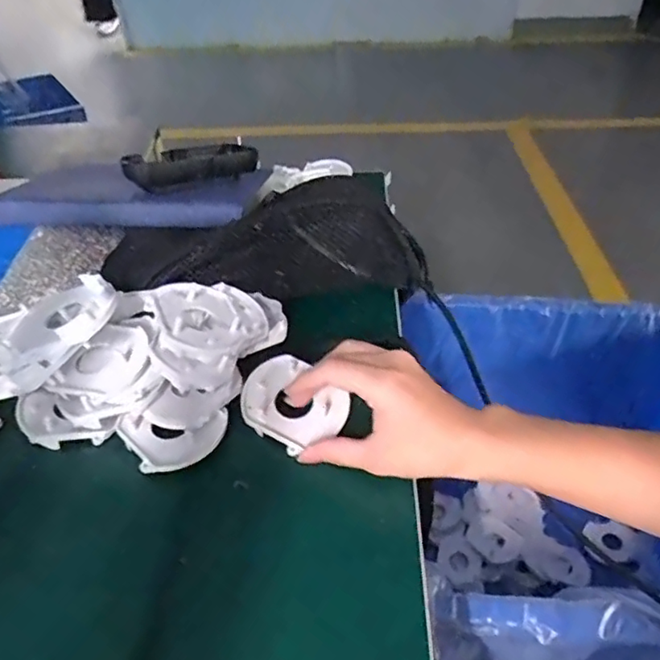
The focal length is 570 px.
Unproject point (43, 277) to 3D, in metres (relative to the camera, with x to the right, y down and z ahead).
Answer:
(-0.239, -0.044, 0.477)

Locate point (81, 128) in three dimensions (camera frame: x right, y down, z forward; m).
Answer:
(-0.698, -0.567, 1.613)

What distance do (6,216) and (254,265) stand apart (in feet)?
0.678

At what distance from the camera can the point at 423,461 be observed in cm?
33.8

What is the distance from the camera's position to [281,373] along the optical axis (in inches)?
15.41

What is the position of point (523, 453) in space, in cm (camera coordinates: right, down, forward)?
(11.3, 7.2, 33.4)

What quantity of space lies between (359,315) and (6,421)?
261 mm

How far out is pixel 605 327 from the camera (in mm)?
736

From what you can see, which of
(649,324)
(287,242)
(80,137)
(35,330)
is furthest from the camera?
(80,137)

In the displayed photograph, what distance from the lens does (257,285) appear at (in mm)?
458

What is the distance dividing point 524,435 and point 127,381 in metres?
0.252

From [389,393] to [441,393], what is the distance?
3.8 cm

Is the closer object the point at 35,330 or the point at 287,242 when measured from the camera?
the point at 35,330

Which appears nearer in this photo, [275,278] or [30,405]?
[30,405]

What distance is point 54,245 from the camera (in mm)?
497

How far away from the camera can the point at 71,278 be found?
0.480 m

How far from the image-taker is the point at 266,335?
16.80 inches

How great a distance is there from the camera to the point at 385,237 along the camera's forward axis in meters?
0.481

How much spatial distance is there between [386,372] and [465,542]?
53.7 cm

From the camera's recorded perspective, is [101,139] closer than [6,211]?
No

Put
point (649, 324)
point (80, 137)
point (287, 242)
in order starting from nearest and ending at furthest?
1. point (287, 242)
2. point (649, 324)
3. point (80, 137)

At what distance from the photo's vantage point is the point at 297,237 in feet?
1.500

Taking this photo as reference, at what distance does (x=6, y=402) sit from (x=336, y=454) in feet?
0.754
